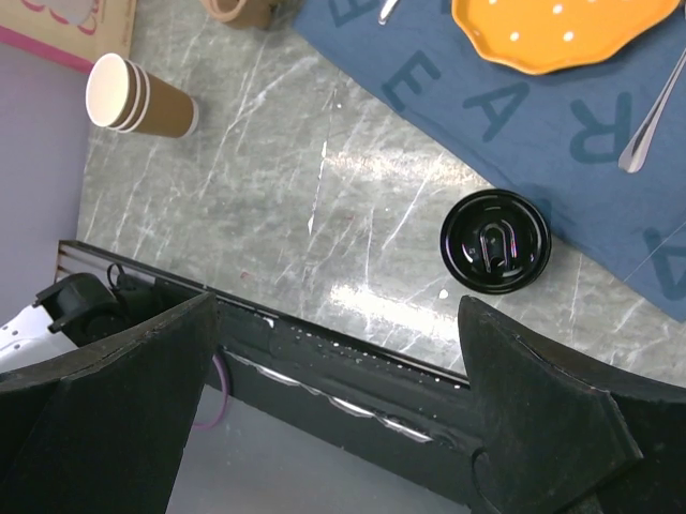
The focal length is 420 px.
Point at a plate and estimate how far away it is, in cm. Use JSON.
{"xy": [532, 36], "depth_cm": 37.5}
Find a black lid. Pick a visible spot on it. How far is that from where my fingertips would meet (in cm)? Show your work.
Where the fingertips would meet: pixel (336, 307), depth ≈ 14.9 cm
Black lid: pixel (496, 241), depth ≈ 37.0 cm
Ahead = object depth - fingertip depth = 37.0 - 14.9 = 22.1 cm
Right of the fingertips ≈ 13.3 cm
Down from the fingertips ≈ -3.0 cm
Total distance = √(ahead² + right² + down²) = √(22.1² + 13.3² + (-3.0)²) = 26.0 cm
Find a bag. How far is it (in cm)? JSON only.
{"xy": [70, 32], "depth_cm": 59.9}
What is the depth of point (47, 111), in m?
0.703
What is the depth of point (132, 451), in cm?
9.3
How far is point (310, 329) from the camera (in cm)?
50.4
